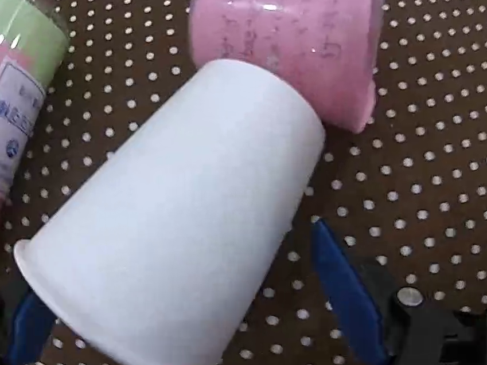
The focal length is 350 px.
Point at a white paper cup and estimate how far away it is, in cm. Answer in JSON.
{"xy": [157, 256], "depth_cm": 7.3}
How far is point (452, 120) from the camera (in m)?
0.135
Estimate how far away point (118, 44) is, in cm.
18.6
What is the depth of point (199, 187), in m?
0.083
